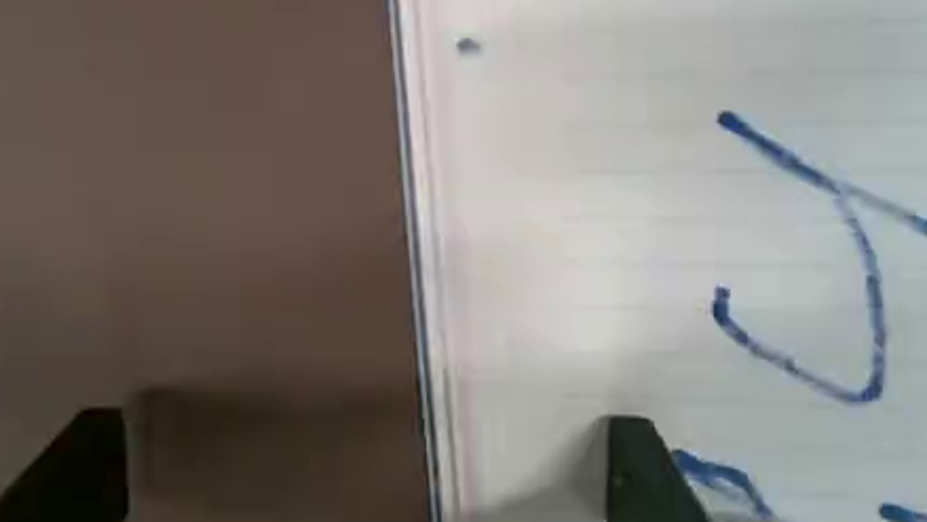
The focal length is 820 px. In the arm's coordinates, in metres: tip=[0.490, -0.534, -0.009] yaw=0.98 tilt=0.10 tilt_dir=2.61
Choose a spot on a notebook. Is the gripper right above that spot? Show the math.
Notebook: pixel (740, 36)
Going straight down, the gripper lands at: (369, 425)
Error right in the image ≈ 0.063 m
Error up in the image ≈ 0.071 m
Image right, in the arm's axes = (cos(yaw), sin(yaw)) = (cos(0.98), sin(0.98)) = (0.557, 0.830)
Image up, in the arm's axes = (-sin(yaw), cos(yaw)) = (-0.830, 0.557)
Move = error right * image right + error up * image up = 0.063 * (0.557, 0.830) + 0.071 * (-0.830, 0.557) = (-0.024, 0.092) m
New position = tip + move = (0.490, -0.534) + (-0.024, 0.092) = (0.466, -0.442) m
Distance to move = sqrt((-0.024)^2 + 0.092^2) = 0.095 m
Lined up (within 0.02 m)? 0.095 >= 0.02, so no
